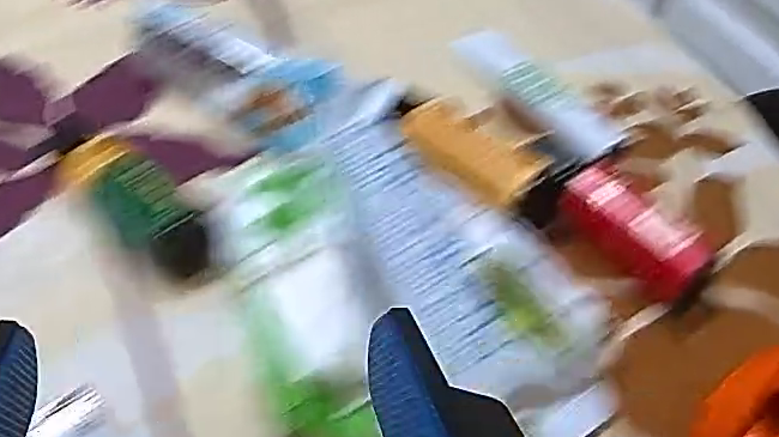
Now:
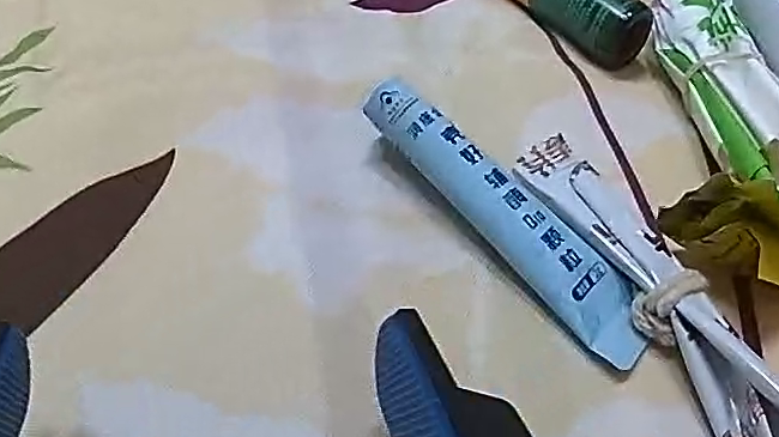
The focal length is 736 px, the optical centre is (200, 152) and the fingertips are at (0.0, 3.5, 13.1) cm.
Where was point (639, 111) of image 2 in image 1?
[194, 331]
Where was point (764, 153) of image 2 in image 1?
[299, 388]
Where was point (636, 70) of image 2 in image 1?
[209, 274]
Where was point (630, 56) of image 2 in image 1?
[199, 263]
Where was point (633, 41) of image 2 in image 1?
[193, 249]
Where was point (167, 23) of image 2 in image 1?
out of view
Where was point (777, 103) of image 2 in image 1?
[338, 312]
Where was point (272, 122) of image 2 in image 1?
out of view
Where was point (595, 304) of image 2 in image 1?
out of view
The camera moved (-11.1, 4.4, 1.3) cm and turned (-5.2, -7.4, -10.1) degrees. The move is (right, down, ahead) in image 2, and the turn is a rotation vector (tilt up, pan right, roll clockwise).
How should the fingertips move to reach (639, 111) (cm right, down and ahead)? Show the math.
Same point in image 1: (194, 331)
Lens distortion: too large to triangulate
Depth by eye ≈ 19.0 cm
Right of the camera ≈ 13.0 cm
Down from the camera ≈ -1.2 cm
Offset = (right, down, depth) - fingertips = (13.0, -1.2, 19.0) - (0.0, 3.5, 13.1) = (13.0, -4.7, 5.9) cm
Between the fingers? no
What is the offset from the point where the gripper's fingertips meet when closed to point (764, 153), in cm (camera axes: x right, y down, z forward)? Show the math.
Same point in image 1: (299, 388)
Lens distortion: too large to triangulate
Depth by eye ≈ 15.3 cm
Right of the camera ≈ 14.9 cm
Down from the camera ≈ 0.0 cm
Offset = (right, down, depth) - fingertips = (14.9, 0.0, 15.3) - (0.0, 3.5, 13.1) = (14.9, -3.5, 2.2) cm
Between the fingers? no
